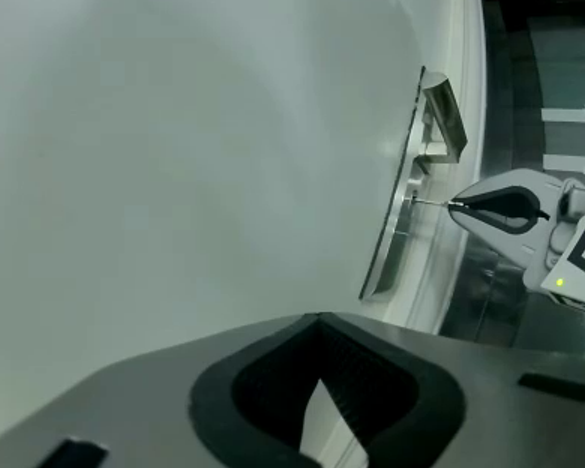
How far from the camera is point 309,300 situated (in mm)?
196

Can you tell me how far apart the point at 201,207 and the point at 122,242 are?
0.044 meters

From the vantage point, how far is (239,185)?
132mm

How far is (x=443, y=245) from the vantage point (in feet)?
0.992

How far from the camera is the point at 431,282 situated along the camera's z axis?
30.2 cm

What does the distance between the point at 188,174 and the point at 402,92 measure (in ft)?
0.861

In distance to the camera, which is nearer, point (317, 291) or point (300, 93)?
point (300, 93)

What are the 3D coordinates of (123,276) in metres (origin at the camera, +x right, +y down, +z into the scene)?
(-0.085, 0.023, 0.103)

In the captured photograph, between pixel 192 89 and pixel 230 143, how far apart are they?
0.036 m

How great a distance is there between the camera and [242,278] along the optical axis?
148mm

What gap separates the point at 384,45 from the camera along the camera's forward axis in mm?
185

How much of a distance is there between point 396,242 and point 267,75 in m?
0.228

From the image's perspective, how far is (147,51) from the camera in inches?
3.17

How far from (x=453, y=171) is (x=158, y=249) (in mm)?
389

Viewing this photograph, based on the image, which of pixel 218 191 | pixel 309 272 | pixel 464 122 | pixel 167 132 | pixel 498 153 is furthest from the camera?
pixel 498 153

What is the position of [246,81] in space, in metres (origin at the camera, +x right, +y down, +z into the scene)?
(-0.029, -0.090, 0.116)

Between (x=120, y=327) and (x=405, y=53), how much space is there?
38.2 centimetres

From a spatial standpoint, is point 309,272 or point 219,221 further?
point 309,272

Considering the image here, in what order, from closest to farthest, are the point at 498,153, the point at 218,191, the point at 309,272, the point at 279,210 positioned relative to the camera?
the point at 218,191
the point at 279,210
the point at 309,272
the point at 498,153

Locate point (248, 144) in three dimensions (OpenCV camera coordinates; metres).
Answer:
(-0.027, -0.053, 0.129)

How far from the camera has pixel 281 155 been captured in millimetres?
145

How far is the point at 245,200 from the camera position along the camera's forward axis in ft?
0.450

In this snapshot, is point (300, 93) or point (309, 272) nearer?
point (300, 93)
